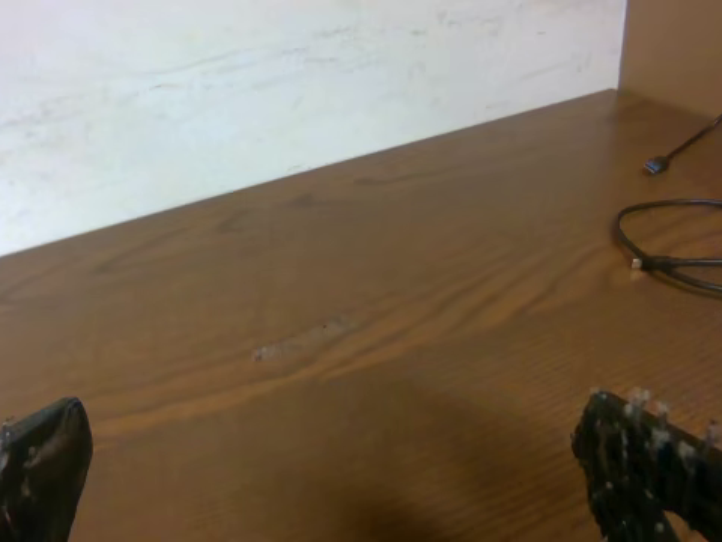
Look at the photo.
The range from the camera to the surface at <170, 228> is 55.0 centimeters.
Of the two, the surface at <41, 181> and the surface at <430, 482>, the farther is the surface at <41, 181>.
Measured from the camera, the farther of the surface at <285, 214> and the surface at <54, 390> is the surface at <285, 214>.
